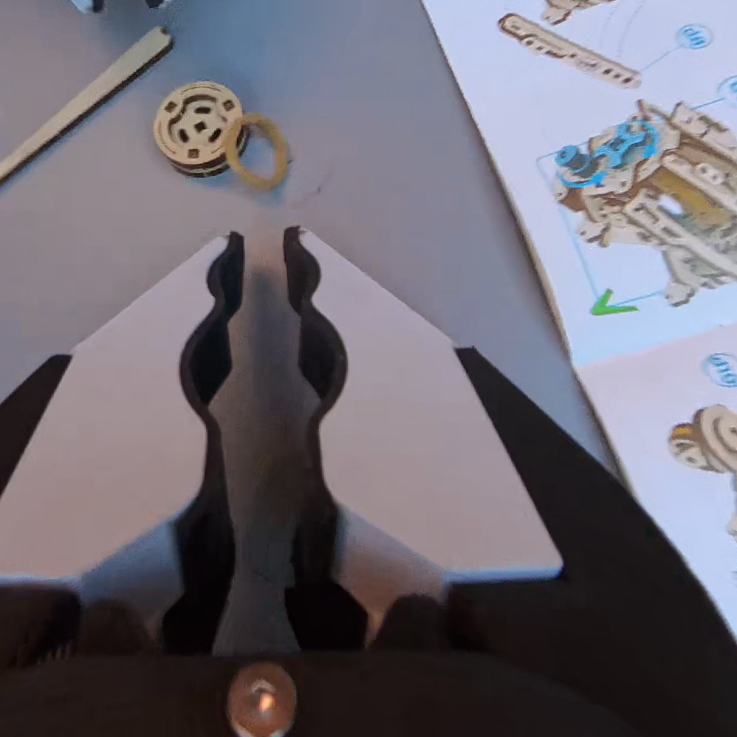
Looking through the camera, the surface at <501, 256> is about 15.7 centimetres away.
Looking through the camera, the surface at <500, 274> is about 15.7 centimetres away.
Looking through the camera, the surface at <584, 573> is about 7.2 centimetres away.
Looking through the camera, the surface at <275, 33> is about 16.5 centimetres away.
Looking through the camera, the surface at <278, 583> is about 14.8 centimetres away.
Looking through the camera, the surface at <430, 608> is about 6.6 centimetres away.
